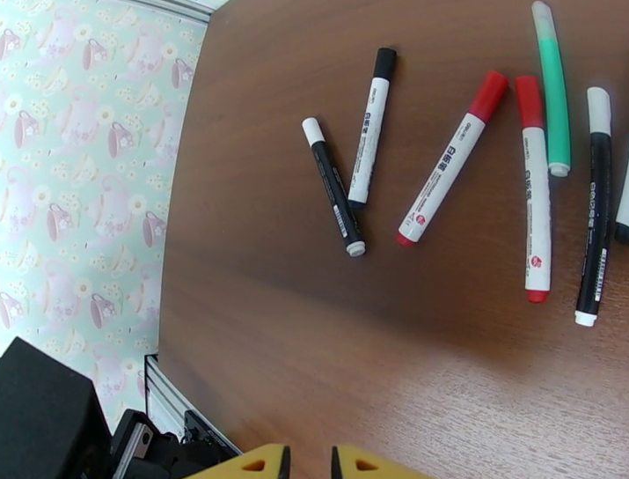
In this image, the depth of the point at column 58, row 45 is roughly four hundred seventy-two millimetres.
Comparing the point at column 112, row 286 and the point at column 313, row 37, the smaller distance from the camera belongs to the point at column 313, row 37.
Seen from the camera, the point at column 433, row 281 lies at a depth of two hundred fifty-four millimetres.
